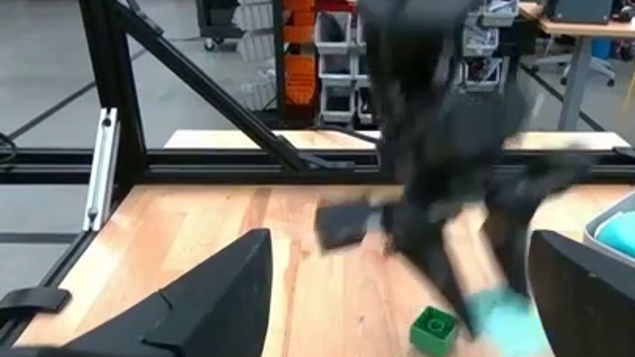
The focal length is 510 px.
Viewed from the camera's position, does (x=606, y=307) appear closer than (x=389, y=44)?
Yes

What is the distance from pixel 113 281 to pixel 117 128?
0.210 m

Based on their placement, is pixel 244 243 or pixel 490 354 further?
pixel 490 354

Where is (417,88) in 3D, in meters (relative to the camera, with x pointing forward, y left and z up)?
(0.311, -0.063, 0.057)

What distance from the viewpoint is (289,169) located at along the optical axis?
0.681 meters

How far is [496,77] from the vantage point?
87.93 inches

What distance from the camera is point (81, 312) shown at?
0.475m

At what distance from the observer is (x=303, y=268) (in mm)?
522

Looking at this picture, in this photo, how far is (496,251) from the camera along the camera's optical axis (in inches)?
12.66

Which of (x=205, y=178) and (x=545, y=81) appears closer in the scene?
(x=205, y=178)

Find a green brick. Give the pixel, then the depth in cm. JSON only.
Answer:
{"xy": [434, 331], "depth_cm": 41.3}

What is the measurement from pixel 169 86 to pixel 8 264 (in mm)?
1829

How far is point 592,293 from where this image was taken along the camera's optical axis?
80 mm

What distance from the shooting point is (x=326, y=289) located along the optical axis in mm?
494

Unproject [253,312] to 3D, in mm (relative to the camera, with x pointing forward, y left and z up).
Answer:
(91, 11, -24)

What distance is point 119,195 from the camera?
0.661 metres

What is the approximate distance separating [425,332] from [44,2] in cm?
636.7

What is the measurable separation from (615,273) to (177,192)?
63.1 cm
